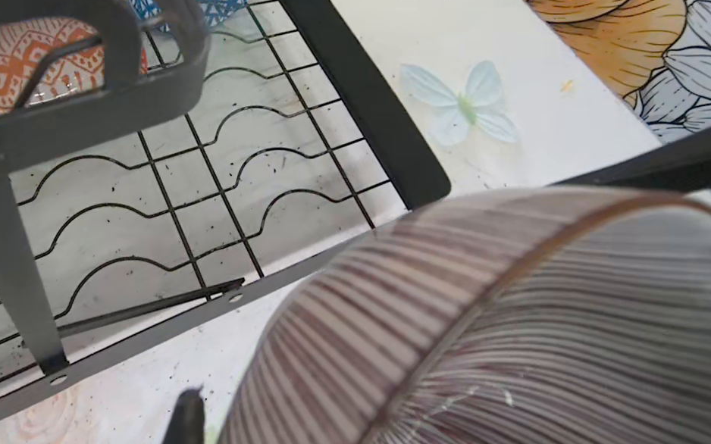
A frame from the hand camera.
closer to viewer the point at [418, 10] vs the dish rack @ [358, 61] - The dish rack @ [358, 61].
closer to viewer the point at [179, 418] vs the point at [562, 54] - The point at [179, 418].
closer to viewer the point at [389, 177] vs the point at [685, 419] - The point at [685, 419].
